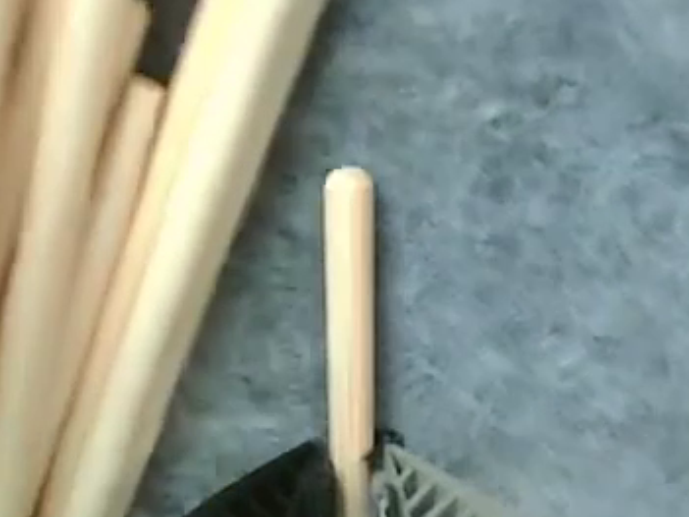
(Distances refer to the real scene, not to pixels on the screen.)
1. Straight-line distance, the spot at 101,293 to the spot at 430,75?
44 mm
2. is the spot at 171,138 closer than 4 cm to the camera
Nope
